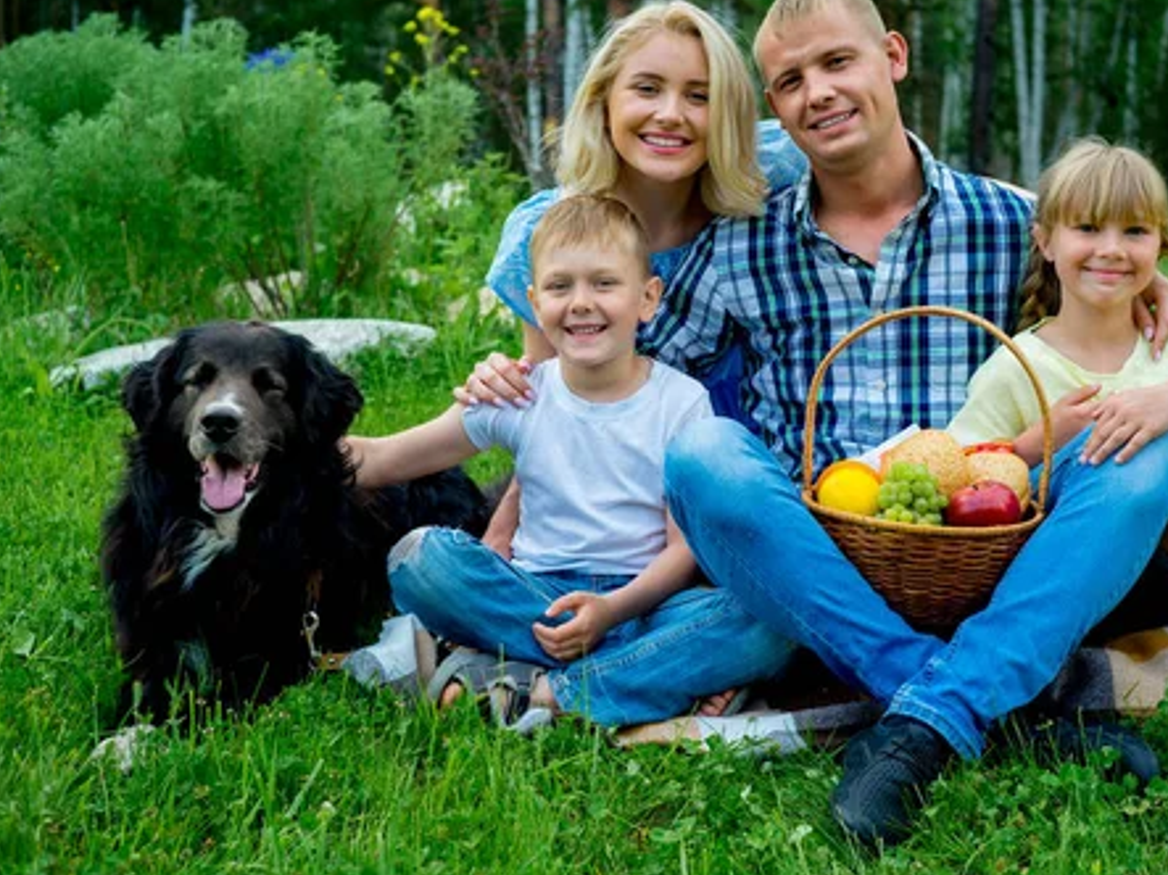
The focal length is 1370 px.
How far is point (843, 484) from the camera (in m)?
2.803
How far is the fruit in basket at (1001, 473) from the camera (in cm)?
276.4
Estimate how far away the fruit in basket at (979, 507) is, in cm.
265.0
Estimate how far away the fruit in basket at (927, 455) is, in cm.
275.4
